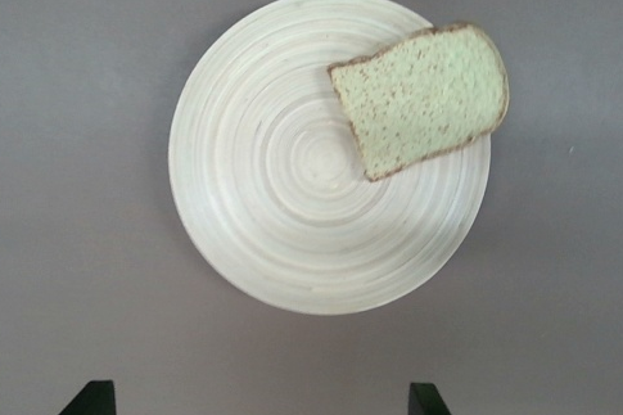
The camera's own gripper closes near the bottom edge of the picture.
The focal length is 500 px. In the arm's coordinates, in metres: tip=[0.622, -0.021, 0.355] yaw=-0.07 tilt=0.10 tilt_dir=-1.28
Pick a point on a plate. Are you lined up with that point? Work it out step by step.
Plate: pixel (289, 204)
Spot straight below the gripper: (270, 224)
Offset right in the image: about 0.019 m
Offset up in the image: about 0.019 m
Image right, in the arm's axes = (cos(yaw), sin(yaw)) = (cos(-0.07), sin(-0.07)) = (0.998, -0.070)
Image up, in the arm's axes = (-sin(yaw), cos(yaw)) = (0.070, 0.998)
Move = offset right * image right + offset up * image up = 0.019 * (0.998, -0.070) + 0.019 * (0.070, 0.998) = (0.020, 0.018) m
Goal = tip + move = (0.622, -0.021) + (0.020, 0.018) = (0.642, -0.003) m
Distance to move = sqrt(0.020^2 + 0.018^2) = 0.027 m
Lined up (within 0.02 m)? 0.027 >= 0.02, so no
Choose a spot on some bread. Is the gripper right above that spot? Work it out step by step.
Bread: pixel (424, 99)
Spot straight below the gripper: (270, 224)
Offset right in the image: about 0.141 m
Offset up in the image: about 0.118 m
Image right, in the arm's axes = (cos(yaw), sin(yaw)) = (cos(-0.07), sin(-0.07)) = (0.998, -0.070)
Image up, in the arm's axes = (-sin(yaw), cos(yaw)) = (0.070, 0.998)
Move = offset right * image right + offset up * image up = 0.141 * (0.998, -0.070) + 0.118 * (0.070, 0.998) = (0.149, 0.108) m
Goal = tip + move = (0.622, -0.021) + (0.149, 0.108) = (0.771, 0.087) m
Distance to move = sqrt(0.149^2 + 0.108^2) = 0.184 m
Lined up (within 0.02 m)? 0.184 >= 0.02, so no
